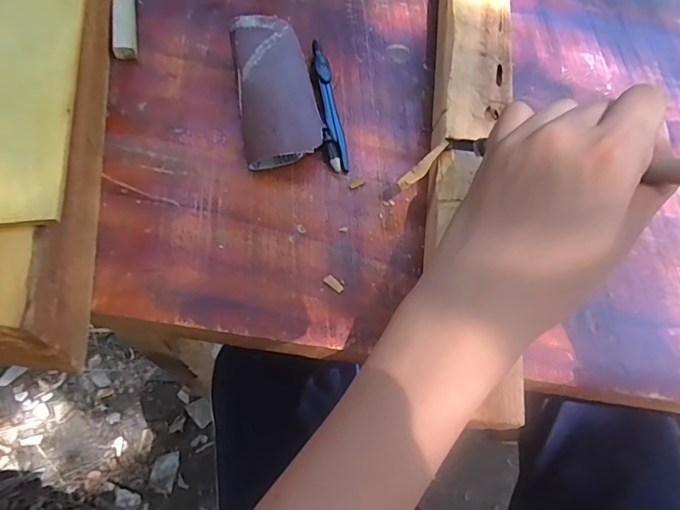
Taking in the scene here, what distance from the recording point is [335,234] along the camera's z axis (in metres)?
0.283

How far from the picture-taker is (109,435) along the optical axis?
3.413 ft

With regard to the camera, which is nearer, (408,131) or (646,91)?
(646,91)

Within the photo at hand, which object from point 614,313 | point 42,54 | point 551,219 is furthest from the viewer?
point 614,313

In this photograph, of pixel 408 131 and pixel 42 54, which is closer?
pixel 42 54

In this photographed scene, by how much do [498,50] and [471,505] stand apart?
1027mm

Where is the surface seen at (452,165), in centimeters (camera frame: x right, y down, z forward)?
(6.8, -5.3, 27.3)

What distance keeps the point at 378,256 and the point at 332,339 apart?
59mm

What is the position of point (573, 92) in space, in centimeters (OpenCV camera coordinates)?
(18.3, -12.7, 35.1)

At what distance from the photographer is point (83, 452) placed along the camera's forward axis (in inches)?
40.19

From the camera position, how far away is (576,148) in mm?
186

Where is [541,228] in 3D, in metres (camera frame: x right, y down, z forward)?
(0.083, -0.011, 0.186)

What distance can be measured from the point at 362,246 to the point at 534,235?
0.381 feet

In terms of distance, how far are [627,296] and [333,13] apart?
300 mm

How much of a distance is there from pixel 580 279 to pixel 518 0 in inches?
12.75

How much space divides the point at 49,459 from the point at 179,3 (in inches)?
40.41

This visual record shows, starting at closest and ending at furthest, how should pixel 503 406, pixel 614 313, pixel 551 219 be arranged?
pixel 551 219 → pixel 503 406 → pixel 614 313

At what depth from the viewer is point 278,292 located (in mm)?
264

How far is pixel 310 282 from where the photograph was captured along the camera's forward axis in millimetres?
269

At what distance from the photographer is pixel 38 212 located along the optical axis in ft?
0.676

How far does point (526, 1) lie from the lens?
40.0cm

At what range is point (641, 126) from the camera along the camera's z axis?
18.7 cm

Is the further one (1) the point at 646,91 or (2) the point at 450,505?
(2) the point at 450,505
